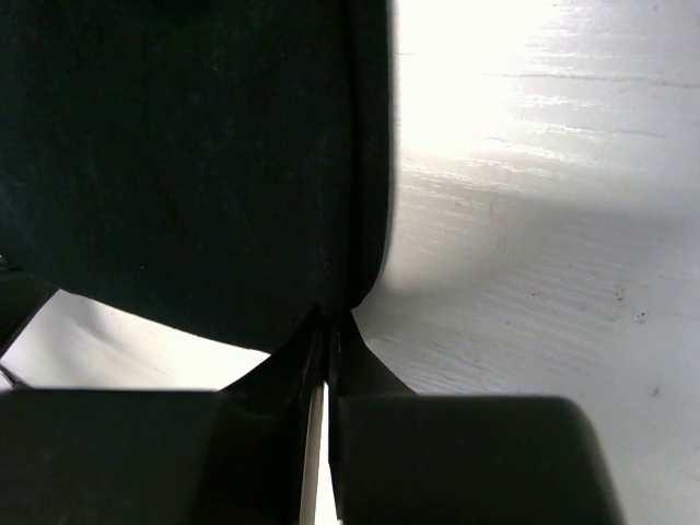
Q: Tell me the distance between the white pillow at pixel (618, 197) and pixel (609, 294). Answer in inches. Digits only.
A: White pillow not found
